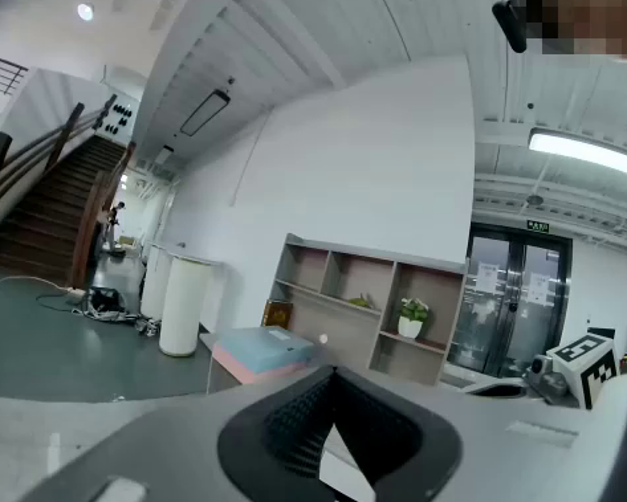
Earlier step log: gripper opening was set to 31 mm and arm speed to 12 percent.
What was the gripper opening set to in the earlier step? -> The gripper opening was set to 31 mm.
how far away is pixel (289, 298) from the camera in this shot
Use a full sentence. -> From the lens, pixel (289, 298) is about 1.15 m away.
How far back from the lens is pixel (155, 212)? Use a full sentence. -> Along the camera's viewing axis, pixel (155, 212) is 4.27 m out.
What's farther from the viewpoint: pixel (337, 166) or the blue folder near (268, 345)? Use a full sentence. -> Comparing how far pixel (337, 166) and the blue folder near (268, 345) are from the camera, the farther is pixel (337, 166).
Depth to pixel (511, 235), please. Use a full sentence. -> The estimated depth of pixel (511, 235) from the camera is 2.23 m.
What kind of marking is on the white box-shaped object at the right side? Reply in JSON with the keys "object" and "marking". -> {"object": "white box-shaped object", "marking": "black and white blocky square pattern"}
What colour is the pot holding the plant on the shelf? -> White
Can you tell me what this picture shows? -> A tilted wide-angle view of an indoor space shows a gripper in front of a shelf unit with a potted plant, with a dark staircase on the left and glass doors on the right.
